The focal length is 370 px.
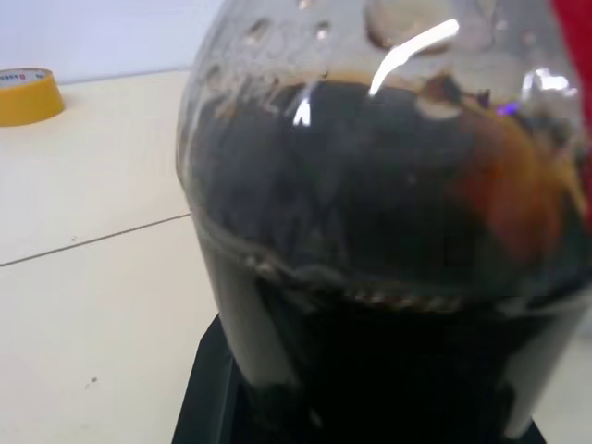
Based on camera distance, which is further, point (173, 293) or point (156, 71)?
point (156, 71)

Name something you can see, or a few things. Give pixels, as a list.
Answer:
- drink (388,240)

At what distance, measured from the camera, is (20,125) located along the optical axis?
1.221 feet

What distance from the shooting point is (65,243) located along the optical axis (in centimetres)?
21.4

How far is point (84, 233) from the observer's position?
222 mm

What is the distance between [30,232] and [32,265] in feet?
0.115

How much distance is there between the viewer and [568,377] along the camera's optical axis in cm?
14.6

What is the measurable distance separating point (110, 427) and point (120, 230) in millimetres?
124

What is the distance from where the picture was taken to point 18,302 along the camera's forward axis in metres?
0.178

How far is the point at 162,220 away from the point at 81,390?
0.114 meters

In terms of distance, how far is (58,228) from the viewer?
0.226 metres

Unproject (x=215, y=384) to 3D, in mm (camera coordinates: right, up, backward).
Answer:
(-15, -29, -67)

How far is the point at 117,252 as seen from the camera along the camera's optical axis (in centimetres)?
20.8

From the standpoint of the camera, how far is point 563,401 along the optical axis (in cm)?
13.8

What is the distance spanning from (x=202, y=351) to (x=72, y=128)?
38.0cm

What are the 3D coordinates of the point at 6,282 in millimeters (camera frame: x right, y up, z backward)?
(-154, -29, -189)

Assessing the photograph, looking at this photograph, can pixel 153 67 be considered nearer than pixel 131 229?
No

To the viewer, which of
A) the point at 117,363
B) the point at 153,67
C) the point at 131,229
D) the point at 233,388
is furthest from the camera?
the point at 153,67
